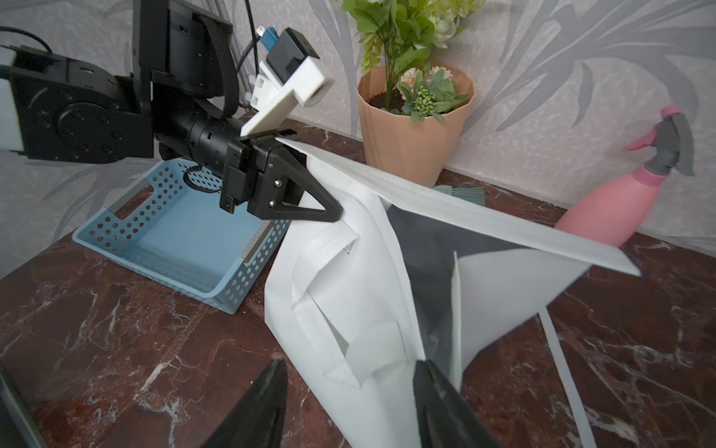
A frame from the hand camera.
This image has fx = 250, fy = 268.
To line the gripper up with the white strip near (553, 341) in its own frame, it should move 285 millimetres to the right and 205 millimetres down.
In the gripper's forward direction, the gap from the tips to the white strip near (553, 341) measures 189 millimetres.
